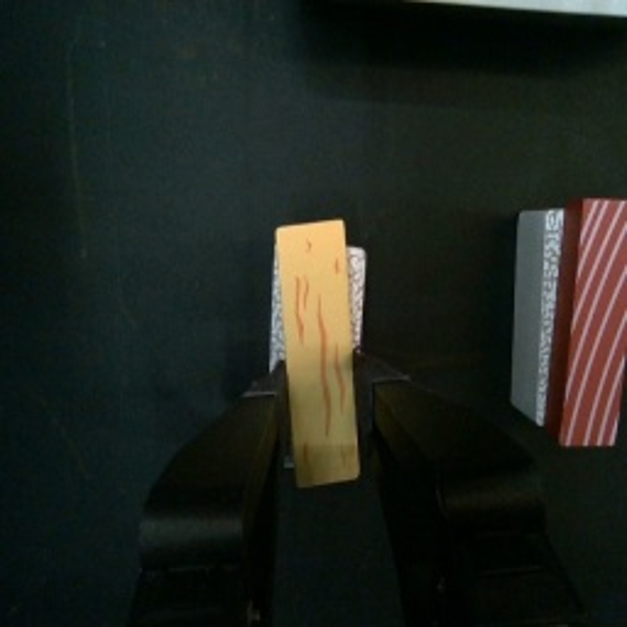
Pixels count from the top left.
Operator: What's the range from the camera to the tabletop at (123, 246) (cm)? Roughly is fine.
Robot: The distance from the camera to the tabletop at (123, 246) is 16 cm.
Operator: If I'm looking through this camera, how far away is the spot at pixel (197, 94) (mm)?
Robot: The distance between the lens and the spot at pixel (197, 94) is 151 mm.
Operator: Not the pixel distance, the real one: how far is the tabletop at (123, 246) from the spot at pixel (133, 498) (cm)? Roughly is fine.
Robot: The distance from the tabletop at (123, 246) to the spot at pixel (133, 498) is 8 cm.
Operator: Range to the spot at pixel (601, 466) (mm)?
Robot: In this image, the depth of the spot at pixel (601, 466) is roughly 187 mm.
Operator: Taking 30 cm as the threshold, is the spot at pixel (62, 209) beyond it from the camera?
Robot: no
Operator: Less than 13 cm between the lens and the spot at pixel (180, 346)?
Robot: no
